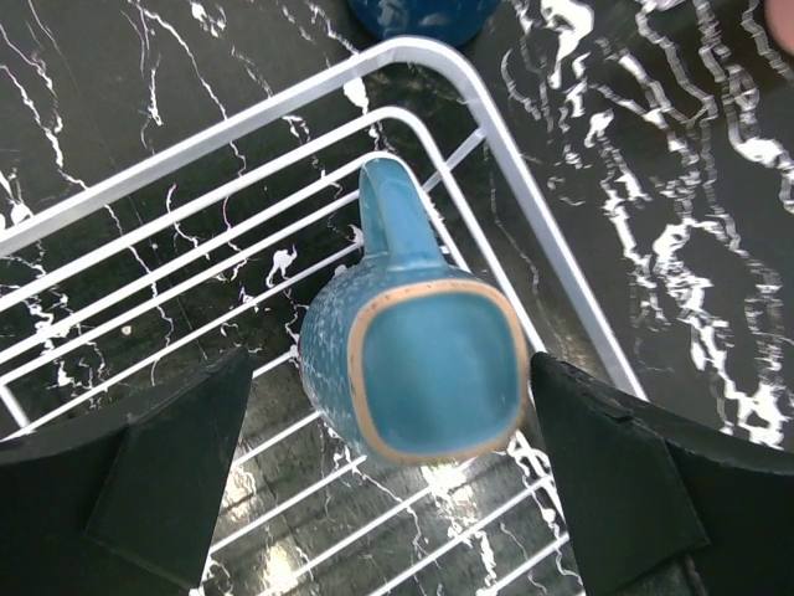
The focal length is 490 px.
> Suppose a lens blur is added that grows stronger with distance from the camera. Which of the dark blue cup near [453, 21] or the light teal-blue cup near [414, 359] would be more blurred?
The dark blue cup.
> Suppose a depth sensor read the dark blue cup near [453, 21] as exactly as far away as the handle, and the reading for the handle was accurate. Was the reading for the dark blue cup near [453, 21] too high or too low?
Too low.
